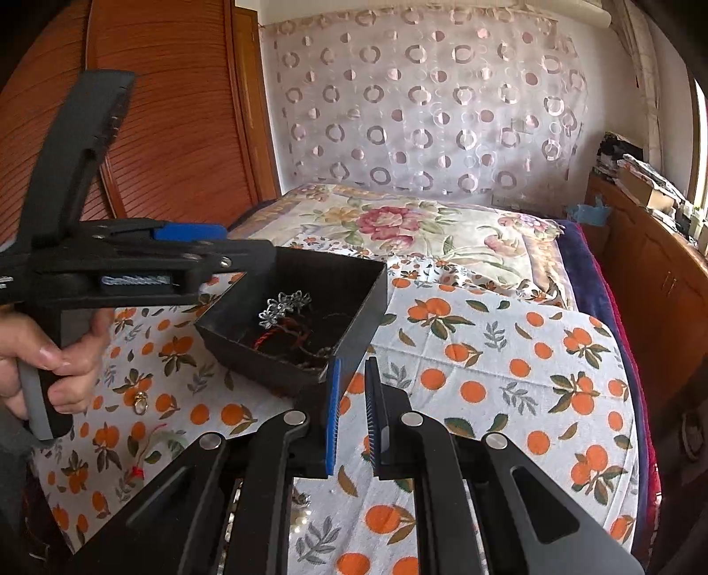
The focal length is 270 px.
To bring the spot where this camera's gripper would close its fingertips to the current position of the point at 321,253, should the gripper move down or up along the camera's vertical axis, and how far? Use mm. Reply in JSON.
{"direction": "up", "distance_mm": 81}

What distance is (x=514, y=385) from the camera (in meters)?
0.190

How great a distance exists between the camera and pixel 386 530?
0.122 meters

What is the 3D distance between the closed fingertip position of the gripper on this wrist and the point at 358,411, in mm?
81

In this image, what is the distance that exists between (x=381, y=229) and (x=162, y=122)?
3.116ft

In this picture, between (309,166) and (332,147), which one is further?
(309,166)

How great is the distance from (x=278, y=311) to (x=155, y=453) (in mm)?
191

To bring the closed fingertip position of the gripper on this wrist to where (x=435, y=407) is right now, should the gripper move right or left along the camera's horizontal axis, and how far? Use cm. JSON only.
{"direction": "right", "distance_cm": 6.2}

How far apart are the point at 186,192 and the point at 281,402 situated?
40.00 inches

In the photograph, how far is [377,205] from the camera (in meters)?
1.188

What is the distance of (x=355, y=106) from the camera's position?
1604 millimetres

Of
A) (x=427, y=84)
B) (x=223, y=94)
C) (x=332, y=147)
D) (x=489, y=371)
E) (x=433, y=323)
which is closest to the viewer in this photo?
(x=489, y=371)

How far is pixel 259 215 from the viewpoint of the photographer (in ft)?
3.577

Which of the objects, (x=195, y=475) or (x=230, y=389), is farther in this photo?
(x=230, y=389)

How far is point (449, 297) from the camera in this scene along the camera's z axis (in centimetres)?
27.9

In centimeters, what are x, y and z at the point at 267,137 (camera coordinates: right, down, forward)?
(-70.6, -134.4, 191.0)

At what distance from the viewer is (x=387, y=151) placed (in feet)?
5.779

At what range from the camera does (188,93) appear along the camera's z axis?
27.11 inches

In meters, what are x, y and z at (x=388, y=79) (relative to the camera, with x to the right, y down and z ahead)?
(0.242, -1.491, 1.401)

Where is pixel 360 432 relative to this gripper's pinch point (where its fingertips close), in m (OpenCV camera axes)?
(0.005, 0.060, 0.050)

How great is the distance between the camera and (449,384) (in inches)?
7.96

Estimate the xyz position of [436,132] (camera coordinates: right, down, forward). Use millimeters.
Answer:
(574, -1137, 1554)

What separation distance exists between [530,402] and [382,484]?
5.26 inches

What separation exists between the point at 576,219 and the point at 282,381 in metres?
1.732

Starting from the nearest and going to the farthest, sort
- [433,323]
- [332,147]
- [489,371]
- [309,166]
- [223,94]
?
1. [489,371]
2. [433,323]
3. [223,94]
4. [332,147]
5. [309,166]

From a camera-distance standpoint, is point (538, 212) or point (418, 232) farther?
point (538, 212)

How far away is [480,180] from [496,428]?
1.929 meters
